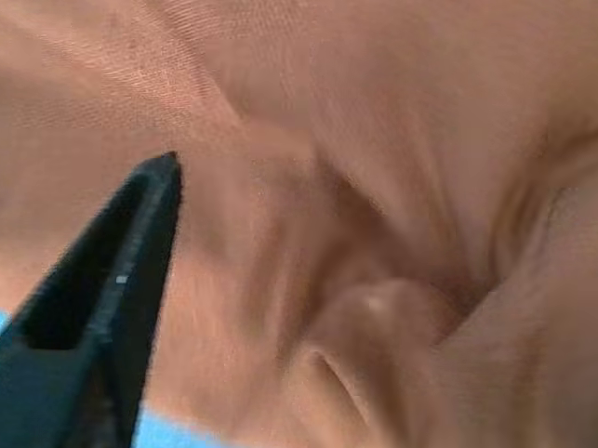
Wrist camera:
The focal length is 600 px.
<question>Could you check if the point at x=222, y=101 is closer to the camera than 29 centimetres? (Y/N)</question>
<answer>Y.</answer>
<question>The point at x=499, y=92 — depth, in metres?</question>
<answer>0.137 metres, roughly.</answer>
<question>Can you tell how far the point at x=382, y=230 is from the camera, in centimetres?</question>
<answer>16.1 centimetres or so.</answer>
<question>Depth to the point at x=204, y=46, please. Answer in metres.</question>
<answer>That's 0.154 metres.</answer>
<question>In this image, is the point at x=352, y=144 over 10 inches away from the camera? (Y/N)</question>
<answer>N.</answer>
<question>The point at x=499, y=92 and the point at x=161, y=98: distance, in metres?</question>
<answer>I get 0.090 metres.</answer>
